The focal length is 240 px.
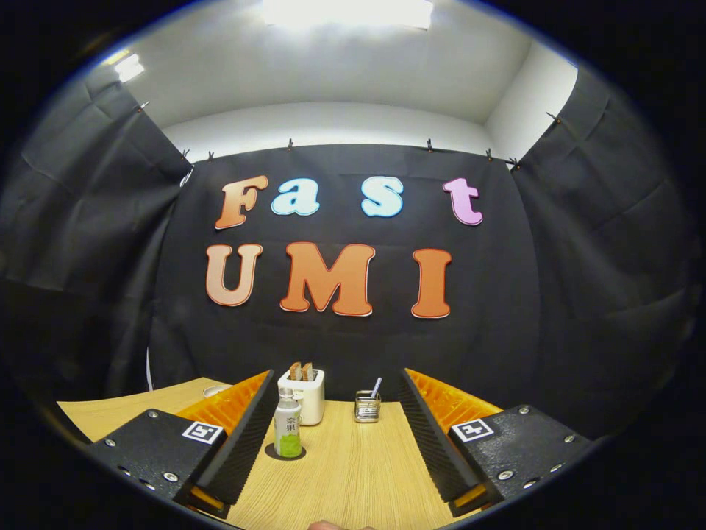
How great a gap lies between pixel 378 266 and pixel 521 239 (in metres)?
0.641

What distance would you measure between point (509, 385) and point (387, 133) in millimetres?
1768

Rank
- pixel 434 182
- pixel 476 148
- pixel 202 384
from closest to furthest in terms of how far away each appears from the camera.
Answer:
pixel 202 384, pixel 434 182, pixel 476 148

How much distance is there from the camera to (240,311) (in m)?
0.796

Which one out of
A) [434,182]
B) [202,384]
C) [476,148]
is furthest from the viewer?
[476,148]

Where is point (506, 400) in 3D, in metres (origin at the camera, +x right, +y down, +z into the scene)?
(0.606, 0.584, 0.639)

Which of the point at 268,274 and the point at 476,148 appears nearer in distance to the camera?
the point at 268,274

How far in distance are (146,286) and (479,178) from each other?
1609mm

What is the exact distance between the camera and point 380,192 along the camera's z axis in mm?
918

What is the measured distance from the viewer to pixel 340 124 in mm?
1452

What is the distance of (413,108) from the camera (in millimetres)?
1612

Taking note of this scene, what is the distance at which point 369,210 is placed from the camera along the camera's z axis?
893mm

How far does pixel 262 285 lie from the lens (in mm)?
820

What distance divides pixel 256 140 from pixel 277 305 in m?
1.354

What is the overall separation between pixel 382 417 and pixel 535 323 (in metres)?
0.699

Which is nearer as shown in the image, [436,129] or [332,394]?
[332,394]

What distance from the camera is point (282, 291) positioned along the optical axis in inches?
31.92

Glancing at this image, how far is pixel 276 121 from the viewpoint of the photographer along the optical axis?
144.6 cm

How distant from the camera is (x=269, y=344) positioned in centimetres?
75.4

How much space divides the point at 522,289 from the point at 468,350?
352mm

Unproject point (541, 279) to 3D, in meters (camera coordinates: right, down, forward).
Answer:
(0.767, 0.055, 0.754)

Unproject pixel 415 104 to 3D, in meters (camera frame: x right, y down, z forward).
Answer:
(0.557, -1.583, 1.570)
